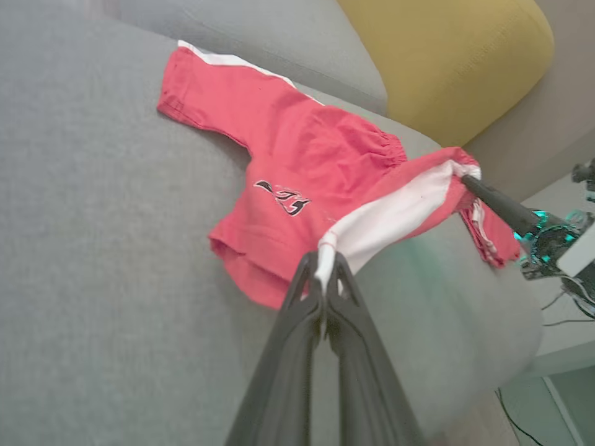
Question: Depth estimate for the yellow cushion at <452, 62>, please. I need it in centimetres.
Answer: approx. 69.7 centimetres

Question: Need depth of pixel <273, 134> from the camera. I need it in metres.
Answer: approx. 0.300 metres

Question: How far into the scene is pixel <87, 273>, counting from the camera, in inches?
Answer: approx. 7.6 inches

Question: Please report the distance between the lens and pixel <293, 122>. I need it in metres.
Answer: approx. 0.317 metres

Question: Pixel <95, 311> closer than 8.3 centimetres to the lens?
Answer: no

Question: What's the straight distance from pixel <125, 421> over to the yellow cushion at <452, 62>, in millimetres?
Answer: approx. 859 millimetres

